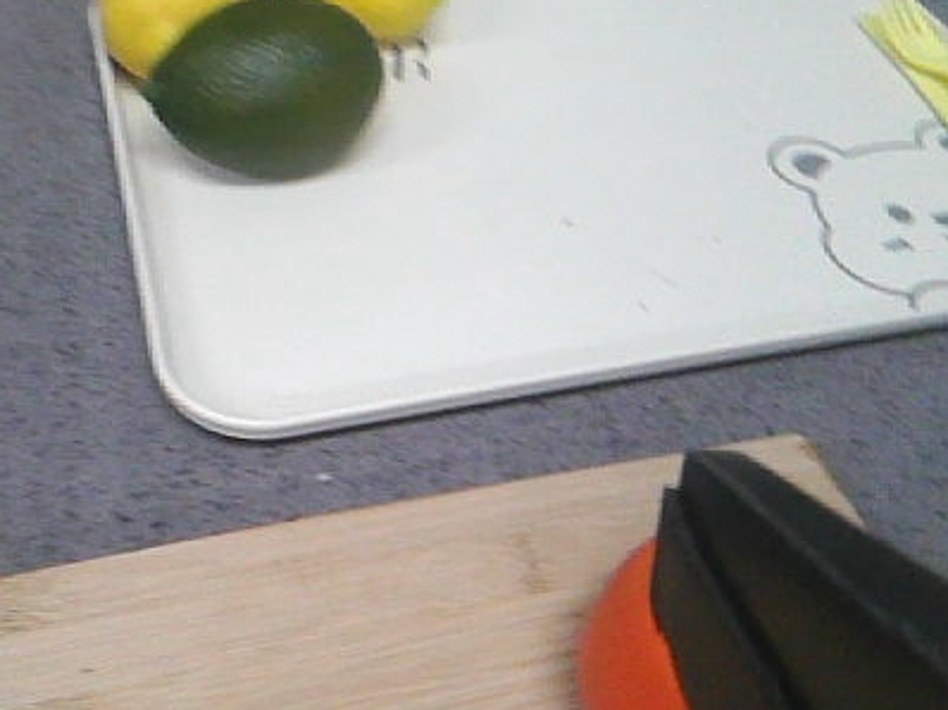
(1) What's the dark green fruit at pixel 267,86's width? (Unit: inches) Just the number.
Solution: 3.0
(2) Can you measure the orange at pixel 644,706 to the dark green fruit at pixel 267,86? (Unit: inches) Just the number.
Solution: 9.4
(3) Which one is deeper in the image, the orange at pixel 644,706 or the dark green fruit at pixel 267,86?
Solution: dark green fruit
